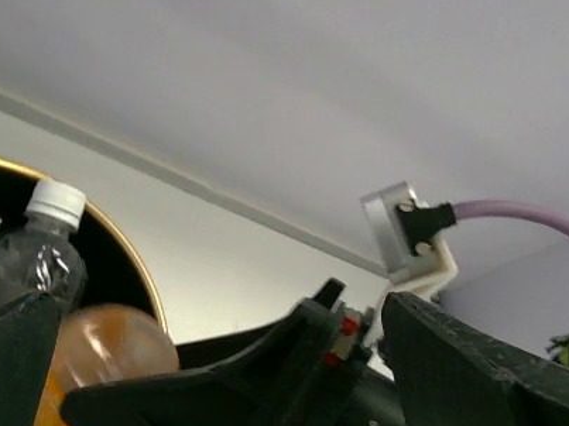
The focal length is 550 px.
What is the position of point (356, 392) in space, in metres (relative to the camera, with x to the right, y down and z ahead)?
(0.029, 0.074, 0.227)

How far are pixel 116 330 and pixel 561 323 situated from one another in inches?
32.88

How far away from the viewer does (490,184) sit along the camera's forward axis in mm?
843

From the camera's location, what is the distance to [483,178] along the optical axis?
2.734 feet

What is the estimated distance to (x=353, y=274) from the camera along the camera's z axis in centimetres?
95.0

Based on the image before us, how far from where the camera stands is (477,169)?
81.5cm

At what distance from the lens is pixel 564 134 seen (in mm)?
765

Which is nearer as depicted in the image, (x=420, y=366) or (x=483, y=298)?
(x=420, y=366)

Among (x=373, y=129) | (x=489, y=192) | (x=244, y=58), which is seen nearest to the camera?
(x=244, y=58)

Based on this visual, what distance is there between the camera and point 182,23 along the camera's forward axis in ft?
1.964

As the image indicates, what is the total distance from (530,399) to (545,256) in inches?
39.34

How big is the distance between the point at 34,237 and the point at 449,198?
2.263ft

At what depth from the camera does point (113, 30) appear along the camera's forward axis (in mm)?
600

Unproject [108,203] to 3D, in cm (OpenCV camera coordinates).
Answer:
(-22.2, -1.2, 68.1)

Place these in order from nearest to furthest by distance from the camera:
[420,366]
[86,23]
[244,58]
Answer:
[420,366] < [86,23] < [244,58]

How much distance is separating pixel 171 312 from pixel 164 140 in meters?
0.234

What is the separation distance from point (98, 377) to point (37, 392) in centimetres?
15.3

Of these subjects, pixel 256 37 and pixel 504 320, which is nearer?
pixel 256 37

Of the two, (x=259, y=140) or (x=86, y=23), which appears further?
(x=259, y=140)

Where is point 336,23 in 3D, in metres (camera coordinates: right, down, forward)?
(0.055, -0.204, 0.610)

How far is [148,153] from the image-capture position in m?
0.754

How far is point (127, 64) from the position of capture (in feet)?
2.091

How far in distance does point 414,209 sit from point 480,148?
59.4 cm
